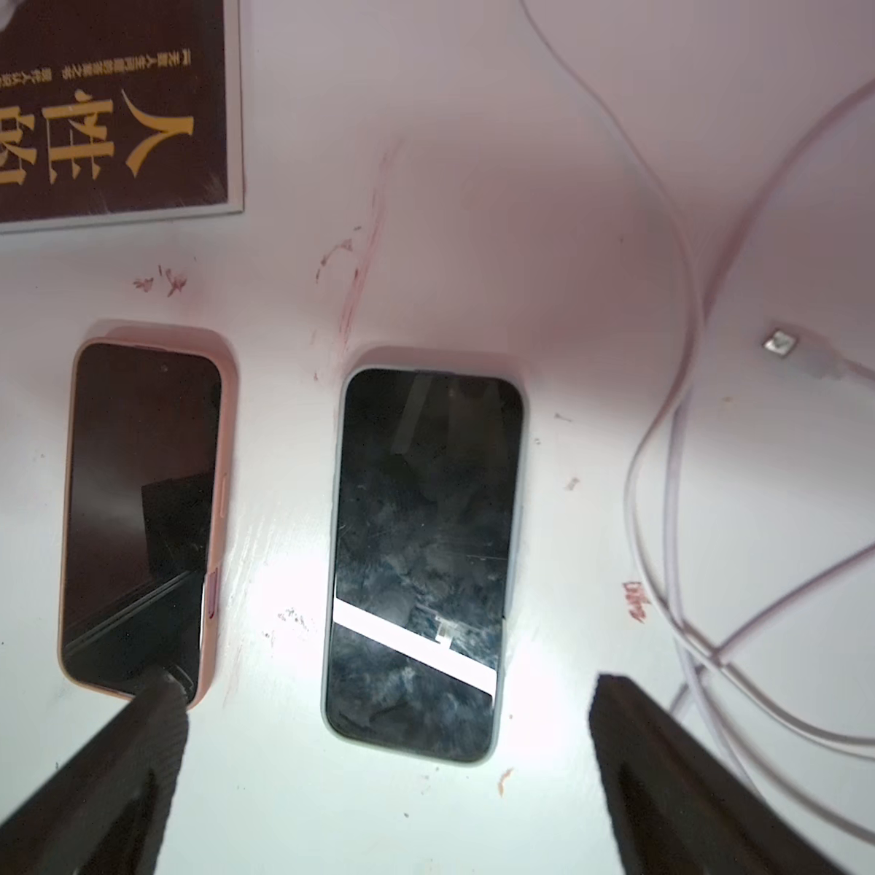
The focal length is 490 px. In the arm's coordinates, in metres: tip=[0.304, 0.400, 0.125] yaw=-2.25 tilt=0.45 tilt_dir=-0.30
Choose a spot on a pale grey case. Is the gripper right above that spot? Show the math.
Pale grey case: pixel (424, 561)
Spot straight below the gripper: (431, 551)
Offset right in the picture ≈ -0.003 m
Offset up in the picture ≈ -0.005 m
Picture right, in the arm's axes = (cos(yaw), sin(yaw)) = (cos(-2.25), sin(-2.25)) = (-0.628, -0.778)
Picture up, in the arm's axes = (-sin(yaw), cos(yaw)) = (0.778, -0.628)
Move = offset right × picture right + offset up × picture up = -0.003 × (-0.628, -0.778) + (-0.005) × (0.778, -0.628) = (-0.002, 0.005) m
New position = tip + move = (0.304, 0.400) + (-0.002, 0.005) = (0.302, 0.405) m
Distance to move = √((-0.002)² + 0.005²) = 0.005 m
Lined up (within 0.02 m)? 0.005 < 0.02, so yes
